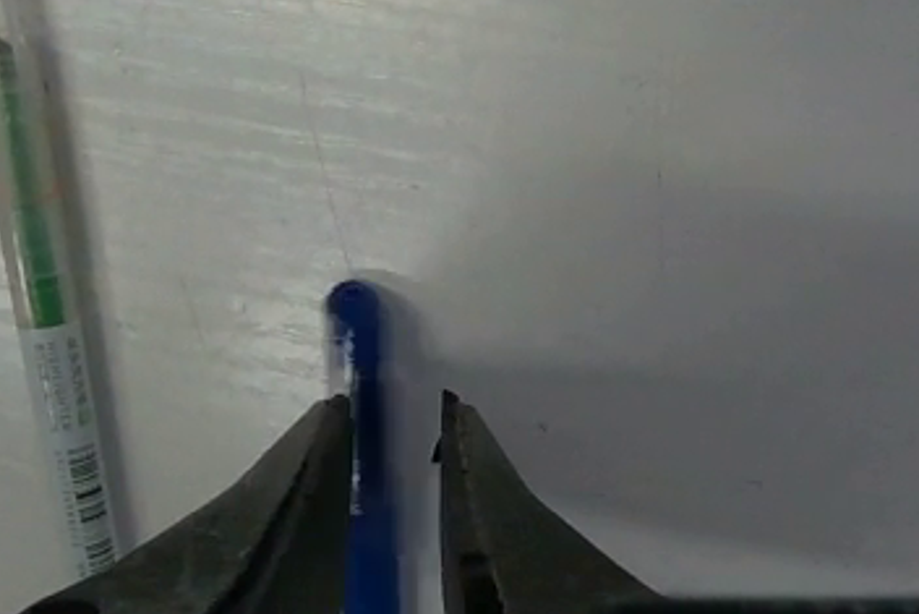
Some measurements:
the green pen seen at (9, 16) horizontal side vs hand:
left
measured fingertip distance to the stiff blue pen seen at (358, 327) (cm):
2
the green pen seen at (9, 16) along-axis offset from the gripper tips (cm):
5
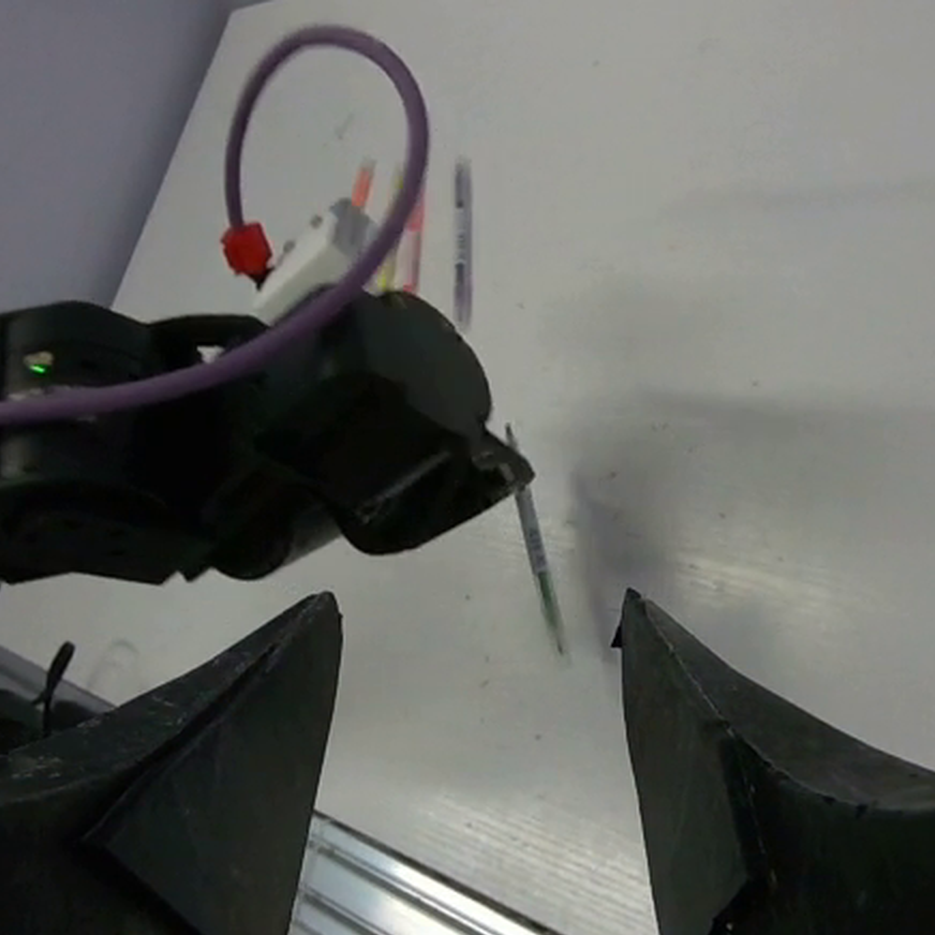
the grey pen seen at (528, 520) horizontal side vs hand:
right
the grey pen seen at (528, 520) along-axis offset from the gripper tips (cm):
25
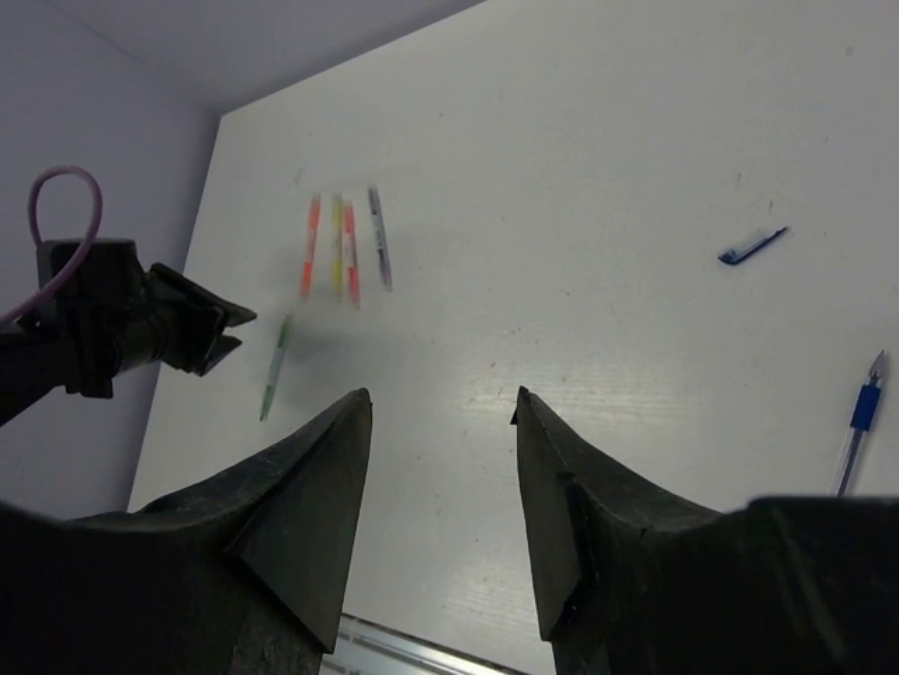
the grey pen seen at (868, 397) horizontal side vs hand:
right
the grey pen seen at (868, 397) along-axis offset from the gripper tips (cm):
11
